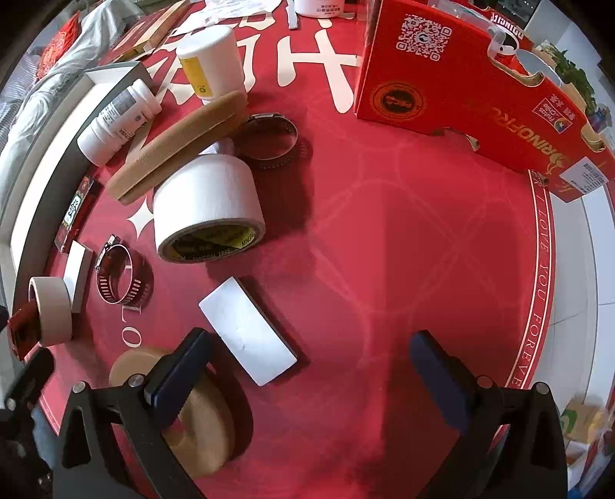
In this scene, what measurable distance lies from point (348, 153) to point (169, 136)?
9.8 centimetres

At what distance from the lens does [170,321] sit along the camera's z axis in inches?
4.37

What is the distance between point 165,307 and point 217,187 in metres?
0.078

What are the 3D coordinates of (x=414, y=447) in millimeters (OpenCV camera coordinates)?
(62, 110, 98)

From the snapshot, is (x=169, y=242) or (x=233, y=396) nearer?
(x=169, y=242)

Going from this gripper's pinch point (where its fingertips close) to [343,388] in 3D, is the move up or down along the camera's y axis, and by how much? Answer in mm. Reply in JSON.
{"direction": "down", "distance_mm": 27}

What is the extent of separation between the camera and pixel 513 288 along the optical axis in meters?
0.115

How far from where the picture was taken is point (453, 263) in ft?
0.385

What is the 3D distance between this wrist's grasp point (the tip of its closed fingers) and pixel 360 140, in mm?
116

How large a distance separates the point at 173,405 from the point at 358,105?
0.178 m

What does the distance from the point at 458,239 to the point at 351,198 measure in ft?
0.224

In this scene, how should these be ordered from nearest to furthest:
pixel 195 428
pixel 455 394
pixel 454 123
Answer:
pixel 455 394
pixel 195 428
pixel 454 123

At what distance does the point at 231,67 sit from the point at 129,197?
0.094 m

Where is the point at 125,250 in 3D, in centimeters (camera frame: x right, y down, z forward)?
(-11.7, -0.7, 11.6)

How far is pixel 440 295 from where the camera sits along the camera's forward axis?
0.114m

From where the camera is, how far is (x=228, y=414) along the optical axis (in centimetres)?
9.7

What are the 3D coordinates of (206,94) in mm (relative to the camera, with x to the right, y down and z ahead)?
(-64, -103, 109)

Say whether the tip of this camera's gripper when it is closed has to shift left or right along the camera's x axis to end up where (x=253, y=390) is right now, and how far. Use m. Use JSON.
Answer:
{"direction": "left", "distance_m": 0.030}

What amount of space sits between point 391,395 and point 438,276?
0.068 m

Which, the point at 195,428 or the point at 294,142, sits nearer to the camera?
the point at 195,428

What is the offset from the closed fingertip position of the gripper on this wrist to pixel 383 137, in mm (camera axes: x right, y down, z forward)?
(45, -116, 2)

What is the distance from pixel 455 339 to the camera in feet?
0.361

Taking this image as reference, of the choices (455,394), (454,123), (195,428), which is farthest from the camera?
(454,123)

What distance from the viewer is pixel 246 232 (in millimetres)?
106

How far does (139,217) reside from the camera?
0.399 ft

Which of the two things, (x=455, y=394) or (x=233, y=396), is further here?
(x=233, y=396)

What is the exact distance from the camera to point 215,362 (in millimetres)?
108
